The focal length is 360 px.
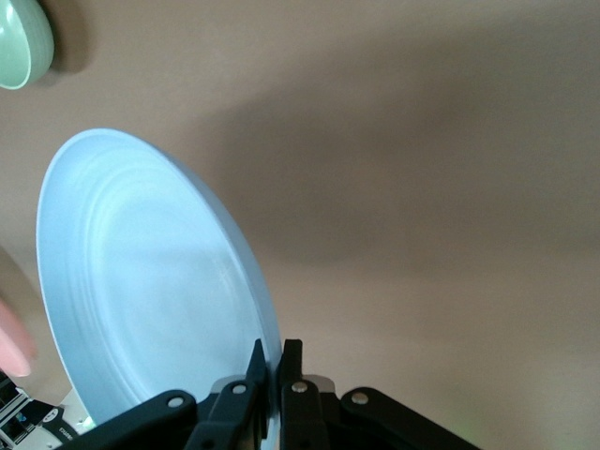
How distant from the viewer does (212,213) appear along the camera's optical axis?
0.139 meters

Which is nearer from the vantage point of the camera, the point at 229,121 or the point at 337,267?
the point at 229,121

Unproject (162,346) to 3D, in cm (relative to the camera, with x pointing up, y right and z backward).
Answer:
(-7.3, -8.5, -21.8)

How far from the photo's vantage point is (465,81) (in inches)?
11.92

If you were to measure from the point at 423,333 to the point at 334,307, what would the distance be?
11.7 cm

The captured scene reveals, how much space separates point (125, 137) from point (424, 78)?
0.843ft

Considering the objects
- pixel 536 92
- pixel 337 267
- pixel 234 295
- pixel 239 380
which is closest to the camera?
pixel 239 380

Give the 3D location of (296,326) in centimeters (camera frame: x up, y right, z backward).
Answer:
(-14.8, -0.8, -53.7)

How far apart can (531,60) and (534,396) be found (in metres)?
0.381

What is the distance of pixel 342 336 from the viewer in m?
0.510

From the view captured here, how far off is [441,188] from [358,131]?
0.099 meters

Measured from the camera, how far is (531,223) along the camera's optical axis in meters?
0.337

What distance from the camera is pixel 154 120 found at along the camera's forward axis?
0.458 meters

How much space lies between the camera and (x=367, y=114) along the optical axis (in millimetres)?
350

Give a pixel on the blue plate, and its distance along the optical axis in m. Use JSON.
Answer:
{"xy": [142, 292], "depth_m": 0.216}

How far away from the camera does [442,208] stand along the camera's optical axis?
1.193 feet

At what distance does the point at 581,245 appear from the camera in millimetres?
328

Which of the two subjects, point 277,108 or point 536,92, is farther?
point 277,108
